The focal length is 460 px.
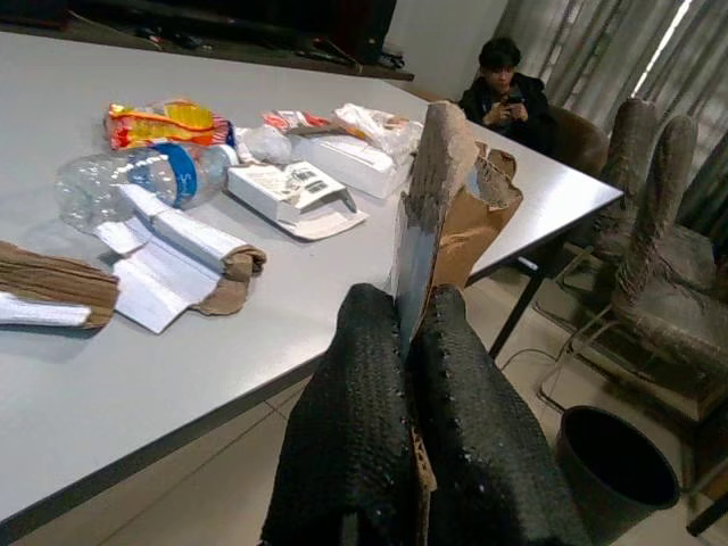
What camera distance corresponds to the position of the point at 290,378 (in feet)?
0.879

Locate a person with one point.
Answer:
(512, 80)

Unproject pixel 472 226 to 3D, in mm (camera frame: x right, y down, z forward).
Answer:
(23, -9, 100)

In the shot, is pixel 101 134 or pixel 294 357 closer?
pixel 294 357

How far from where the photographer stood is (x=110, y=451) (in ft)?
0.637

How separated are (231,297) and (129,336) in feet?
0.214

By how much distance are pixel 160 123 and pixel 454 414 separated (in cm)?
47.6

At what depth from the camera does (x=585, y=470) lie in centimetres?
85.3

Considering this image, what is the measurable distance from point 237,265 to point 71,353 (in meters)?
0.101

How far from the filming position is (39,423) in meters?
0.194

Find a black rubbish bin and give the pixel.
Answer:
(621, 472)

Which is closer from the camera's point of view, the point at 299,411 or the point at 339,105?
the point at 299,411

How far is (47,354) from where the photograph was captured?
0.725ft

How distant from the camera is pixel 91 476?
185 mm

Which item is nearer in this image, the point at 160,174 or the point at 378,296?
the point at 378,296

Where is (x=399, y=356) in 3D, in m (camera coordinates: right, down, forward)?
(0.005, 0.013, 0.069)

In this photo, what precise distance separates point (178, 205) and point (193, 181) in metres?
0.023

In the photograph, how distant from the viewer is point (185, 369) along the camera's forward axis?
242mm

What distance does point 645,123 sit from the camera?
1445 mm
